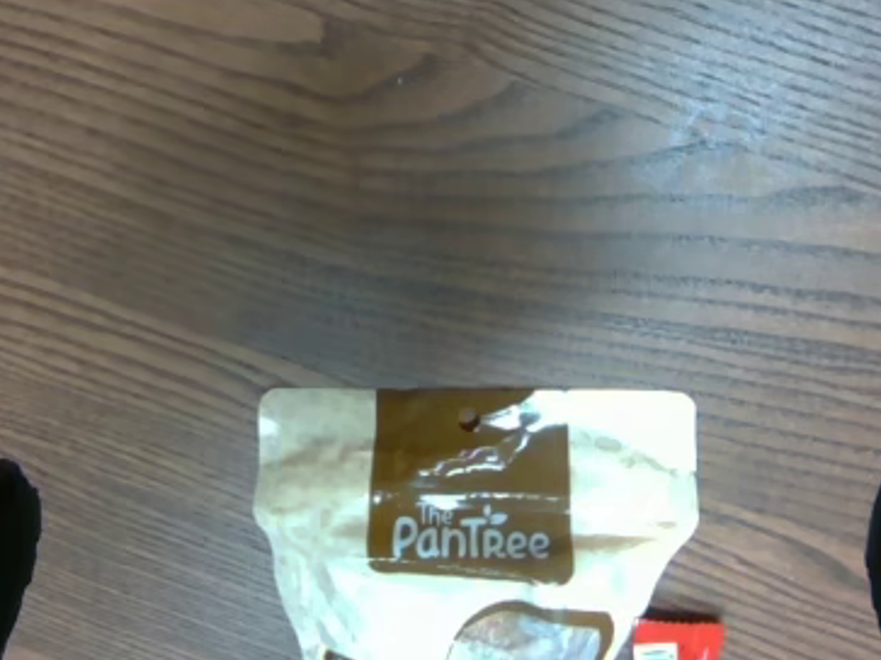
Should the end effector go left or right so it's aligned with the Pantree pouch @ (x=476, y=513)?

right

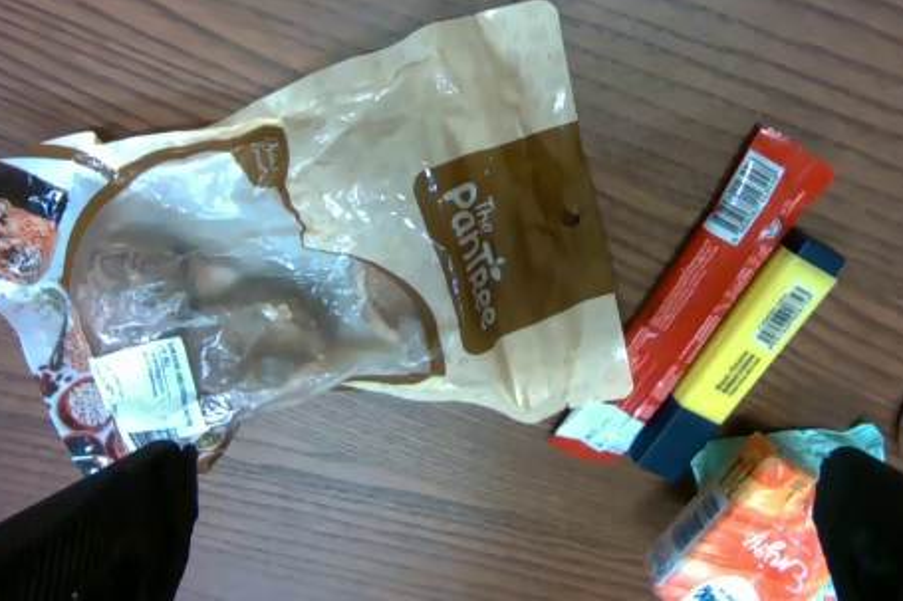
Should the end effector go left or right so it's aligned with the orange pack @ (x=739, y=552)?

right

